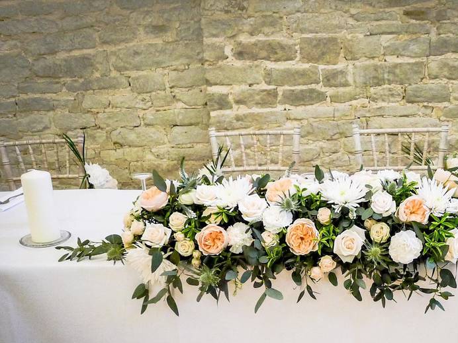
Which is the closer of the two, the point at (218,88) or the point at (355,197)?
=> The point at (355,197) is nearer.
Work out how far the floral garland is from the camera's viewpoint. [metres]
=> About 1.77 m.
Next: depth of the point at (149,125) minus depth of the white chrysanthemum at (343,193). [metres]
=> My estimate is 2.29 m.
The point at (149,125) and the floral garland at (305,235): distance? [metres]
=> About 2.52 m, straight-line.
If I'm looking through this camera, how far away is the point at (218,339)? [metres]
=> Roughly 1.93 m.
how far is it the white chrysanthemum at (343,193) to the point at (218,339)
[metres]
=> Around 0.46 m.
